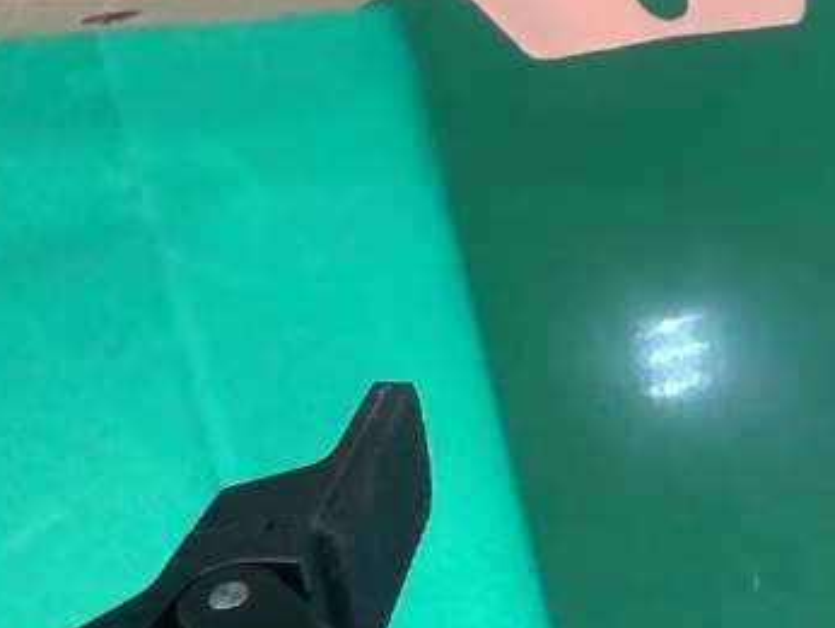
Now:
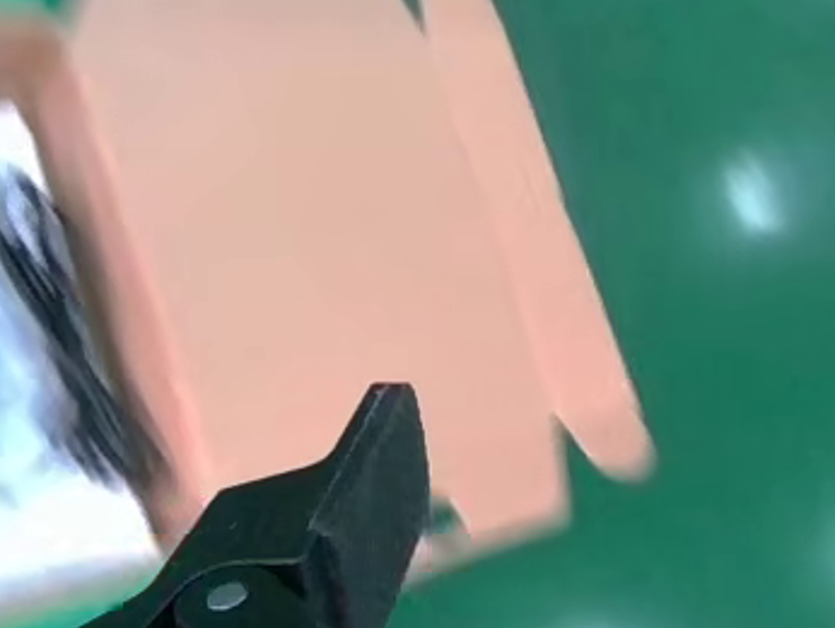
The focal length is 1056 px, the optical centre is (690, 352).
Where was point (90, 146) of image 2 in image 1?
out of view
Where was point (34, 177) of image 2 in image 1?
out of view
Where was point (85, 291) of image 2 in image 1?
out of view
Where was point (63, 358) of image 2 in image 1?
out of view
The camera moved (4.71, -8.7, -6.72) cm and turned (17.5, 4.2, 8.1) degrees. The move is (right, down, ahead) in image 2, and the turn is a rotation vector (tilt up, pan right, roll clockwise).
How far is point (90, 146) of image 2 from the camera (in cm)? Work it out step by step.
Same point in image 1: out of view, so can't triangulate
Estimated depth ≈ 44.4 cm
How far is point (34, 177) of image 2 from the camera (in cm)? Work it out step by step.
Same point in image 1: out of view, so can't triangulate
Estimated depth ≈ 45.2 cm
